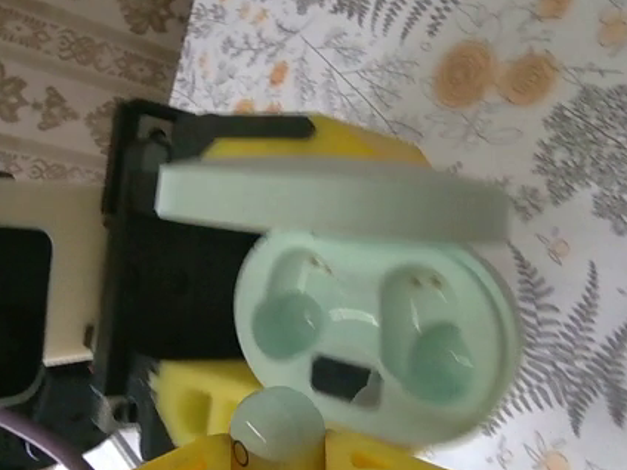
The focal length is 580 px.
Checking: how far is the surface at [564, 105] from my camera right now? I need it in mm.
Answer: 292 mm.
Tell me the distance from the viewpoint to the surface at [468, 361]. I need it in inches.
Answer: 4.0 in.
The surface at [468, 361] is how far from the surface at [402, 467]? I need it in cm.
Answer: 2.9 cm.
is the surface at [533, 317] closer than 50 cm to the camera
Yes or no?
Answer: Yes.
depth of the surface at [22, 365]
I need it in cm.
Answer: 12.3 cm.
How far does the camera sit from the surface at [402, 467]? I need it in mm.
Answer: 78 mm.
